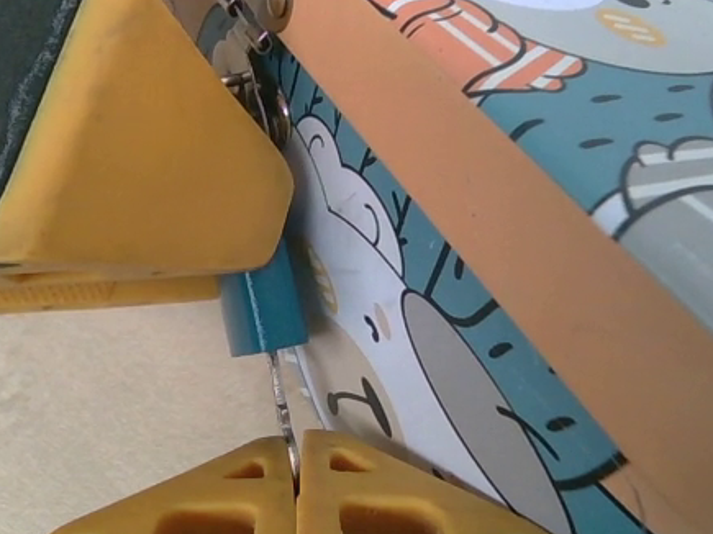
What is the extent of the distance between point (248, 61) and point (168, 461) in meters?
0.118

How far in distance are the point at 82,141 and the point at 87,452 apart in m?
0.142

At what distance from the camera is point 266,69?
9.6 centimetres

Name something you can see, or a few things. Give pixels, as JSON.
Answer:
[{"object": "key", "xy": [282, 415]}]

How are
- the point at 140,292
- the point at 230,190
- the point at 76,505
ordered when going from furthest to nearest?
the point at 76,505
the point at 140,292
the point at 230,190

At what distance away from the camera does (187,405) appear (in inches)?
7.08

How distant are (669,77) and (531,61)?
1.4 cm

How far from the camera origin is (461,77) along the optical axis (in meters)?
0.058

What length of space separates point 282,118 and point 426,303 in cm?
3.9

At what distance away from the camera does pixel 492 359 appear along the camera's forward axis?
6.9 centimetres

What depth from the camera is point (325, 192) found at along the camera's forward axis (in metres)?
0.090

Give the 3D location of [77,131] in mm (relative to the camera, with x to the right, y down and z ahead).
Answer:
(-28, -13, 62)

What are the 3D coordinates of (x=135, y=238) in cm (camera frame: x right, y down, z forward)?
(-2.4, -0.3, 6.9)

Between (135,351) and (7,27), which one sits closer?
(7,27)

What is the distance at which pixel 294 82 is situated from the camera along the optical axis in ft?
0.298

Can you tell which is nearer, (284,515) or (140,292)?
(284,515)

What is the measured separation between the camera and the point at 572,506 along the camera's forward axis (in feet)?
0.220

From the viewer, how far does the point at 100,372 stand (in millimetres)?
190
